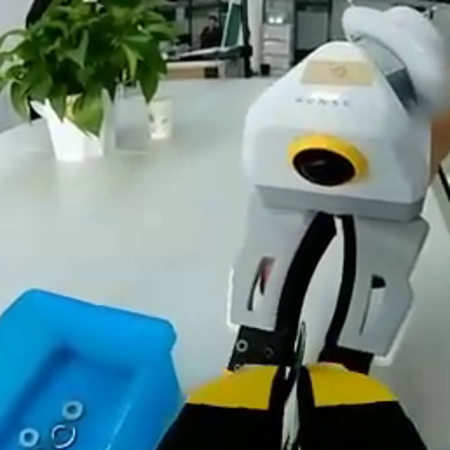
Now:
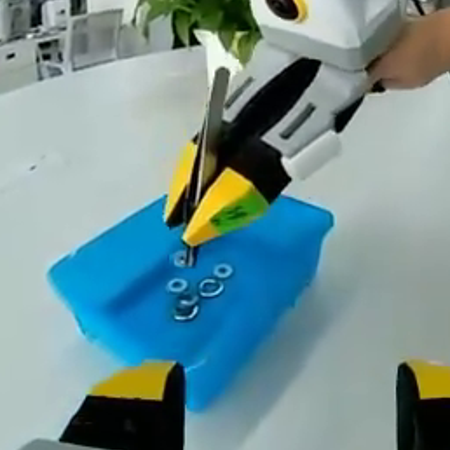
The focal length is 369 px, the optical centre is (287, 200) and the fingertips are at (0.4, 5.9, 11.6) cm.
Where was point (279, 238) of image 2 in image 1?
[123, 359]
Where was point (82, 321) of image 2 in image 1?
out of view
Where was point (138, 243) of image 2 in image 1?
out of view
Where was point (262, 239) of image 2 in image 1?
[104, 362]
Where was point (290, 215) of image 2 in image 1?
[126, 333]
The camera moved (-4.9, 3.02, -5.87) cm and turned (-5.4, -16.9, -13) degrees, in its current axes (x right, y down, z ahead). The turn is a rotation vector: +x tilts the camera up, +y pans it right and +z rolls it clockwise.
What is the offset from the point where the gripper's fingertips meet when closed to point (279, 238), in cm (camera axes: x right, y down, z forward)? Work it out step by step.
Same point in image 1: (123, 359)
Lens distortion: too large to triangulate
Depth ~ 29.3 cm
Right of the camera = (x - centre x) * depth / focal length = (279 - 287) * 29.3 / 369 = -0.6 cm
Down from the camera = (y - centre y) * depth / focal length = (238 - 200) * 29.3 / 369 = 3.0 cm
From the fingertips = (right, down, depth) - fingertips = (-0.6, 3.0, 29.3) - (0.4, 5.9, 11.6) = (-1.0, -2.9, 17.7) cm
Between the fingers? no
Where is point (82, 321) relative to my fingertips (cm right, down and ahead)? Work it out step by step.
Same point in image 1: out of view, so can't triangulate
Depth ~ 17.9 cm
Right of the camera ~ -11.7 cm
Down from the camera ~ 6.9 cm
From the fingertips = (right, down, depth) - fingertips = (-11.7, 6.9, 17.9) - (0.4, 5.9, 11.6) = (-12.1, 1.0, 6.3) cm
Between the fingers? no
